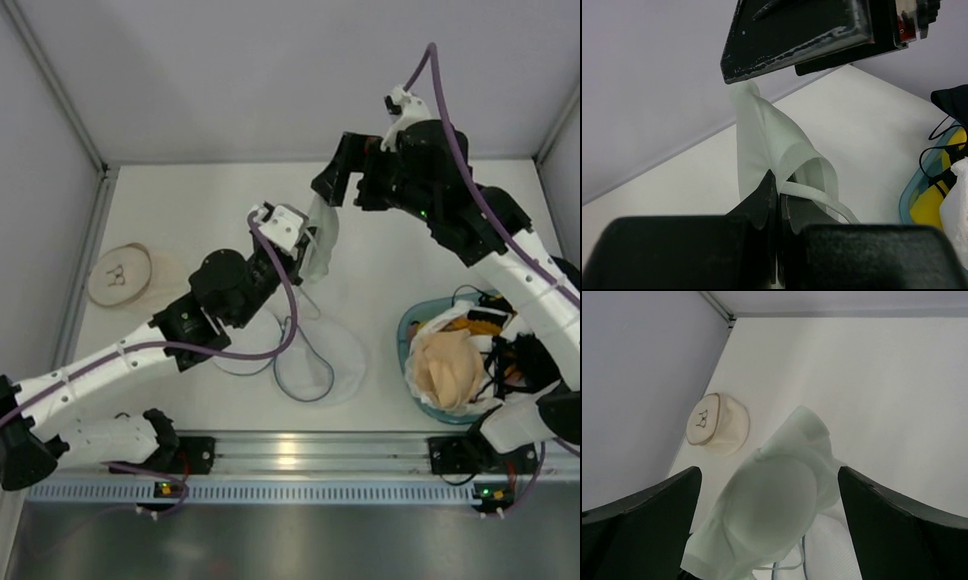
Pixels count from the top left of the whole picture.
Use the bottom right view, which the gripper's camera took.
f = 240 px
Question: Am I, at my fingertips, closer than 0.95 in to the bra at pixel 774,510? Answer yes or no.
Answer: No

